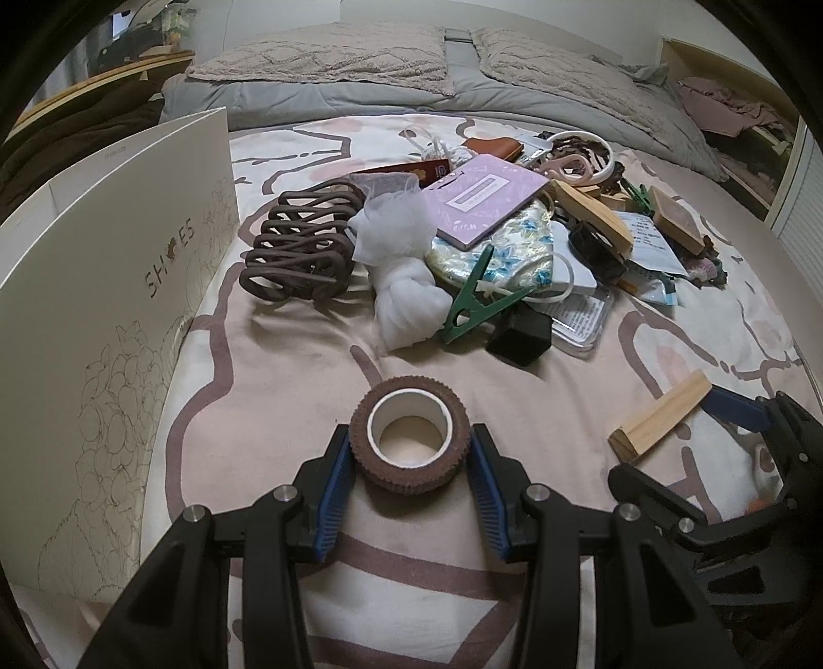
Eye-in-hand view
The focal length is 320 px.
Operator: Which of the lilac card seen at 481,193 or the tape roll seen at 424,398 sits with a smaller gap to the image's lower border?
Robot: the tape roll
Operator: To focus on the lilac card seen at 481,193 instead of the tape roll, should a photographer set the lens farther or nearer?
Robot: farther
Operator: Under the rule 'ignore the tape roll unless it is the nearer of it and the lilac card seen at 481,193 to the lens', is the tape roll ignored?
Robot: no
